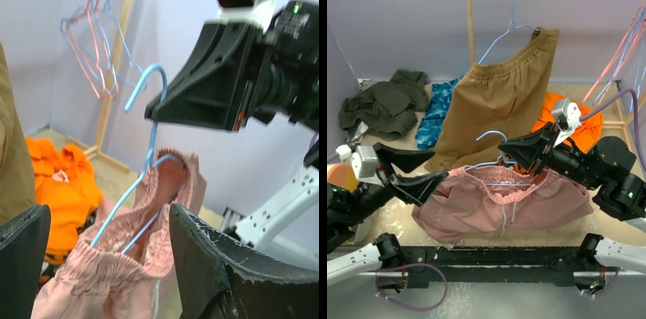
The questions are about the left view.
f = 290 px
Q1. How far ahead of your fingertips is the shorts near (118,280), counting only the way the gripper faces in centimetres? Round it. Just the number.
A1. 2

